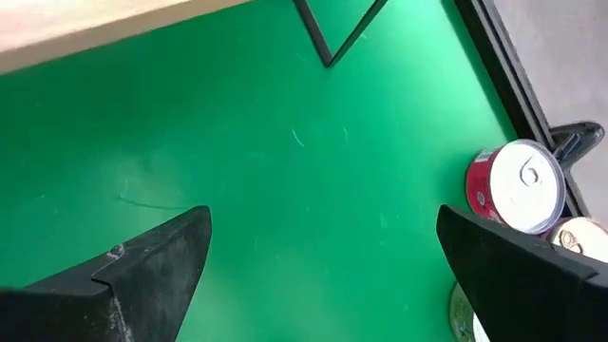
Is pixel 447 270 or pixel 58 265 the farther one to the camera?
pixel 447 270

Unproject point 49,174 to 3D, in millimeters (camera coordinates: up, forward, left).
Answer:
(-2, 226, 188)

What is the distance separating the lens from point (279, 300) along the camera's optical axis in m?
0.258

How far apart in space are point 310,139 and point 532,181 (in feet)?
0.729

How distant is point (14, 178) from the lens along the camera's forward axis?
0.221 metres

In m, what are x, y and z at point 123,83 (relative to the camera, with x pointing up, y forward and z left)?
(0.071, 0.244, 0.144)

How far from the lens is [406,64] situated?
1.015ft

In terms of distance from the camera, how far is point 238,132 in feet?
0.860

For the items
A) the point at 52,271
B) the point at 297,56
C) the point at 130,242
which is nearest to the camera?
the point at 130,242

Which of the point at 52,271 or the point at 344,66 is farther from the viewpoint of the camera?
the point at 344,66

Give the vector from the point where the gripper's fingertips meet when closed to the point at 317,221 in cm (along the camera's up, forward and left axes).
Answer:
(-2.5, 16.3, -0.2)

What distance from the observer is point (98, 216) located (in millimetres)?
231

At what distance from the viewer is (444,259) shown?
300 millimetres

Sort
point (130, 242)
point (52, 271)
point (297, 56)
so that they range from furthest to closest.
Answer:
point (297, 56)
point (52, 271)
point (130, 242)

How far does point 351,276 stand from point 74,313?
249 millimetres

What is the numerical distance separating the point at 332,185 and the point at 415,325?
0.502ft

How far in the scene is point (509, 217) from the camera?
0.927 feet

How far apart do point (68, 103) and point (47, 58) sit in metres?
0.147

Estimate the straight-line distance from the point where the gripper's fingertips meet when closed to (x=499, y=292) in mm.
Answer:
52

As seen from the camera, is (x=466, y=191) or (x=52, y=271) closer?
(x=52, y=271)

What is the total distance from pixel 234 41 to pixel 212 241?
17.3 cm

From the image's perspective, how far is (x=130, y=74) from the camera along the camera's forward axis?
0.806 feet

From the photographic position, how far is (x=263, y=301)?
0.835 feet

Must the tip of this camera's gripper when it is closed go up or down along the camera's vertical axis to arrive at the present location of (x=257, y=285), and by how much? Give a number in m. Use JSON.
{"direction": "down", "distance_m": 0.075}

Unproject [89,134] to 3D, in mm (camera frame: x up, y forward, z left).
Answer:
(29, 235, 164)

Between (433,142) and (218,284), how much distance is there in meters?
0.241

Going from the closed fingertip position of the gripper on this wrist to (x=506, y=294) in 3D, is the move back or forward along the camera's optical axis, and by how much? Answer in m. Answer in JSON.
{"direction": "back", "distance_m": 0.033}
